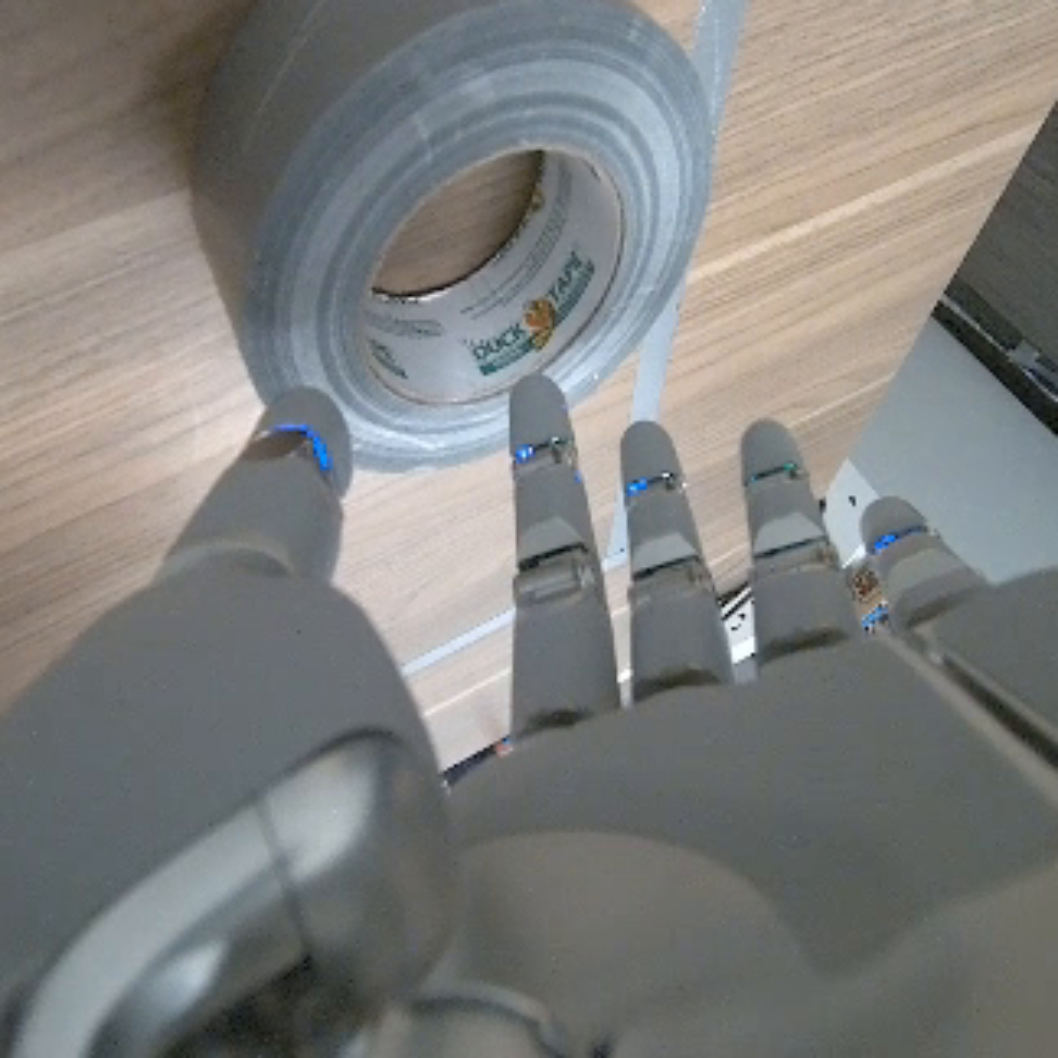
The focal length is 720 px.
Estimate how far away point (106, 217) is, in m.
0.187
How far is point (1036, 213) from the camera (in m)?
1.522
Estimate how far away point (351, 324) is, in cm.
18.3
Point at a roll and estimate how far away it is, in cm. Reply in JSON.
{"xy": [442, 47], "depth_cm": 14.6}
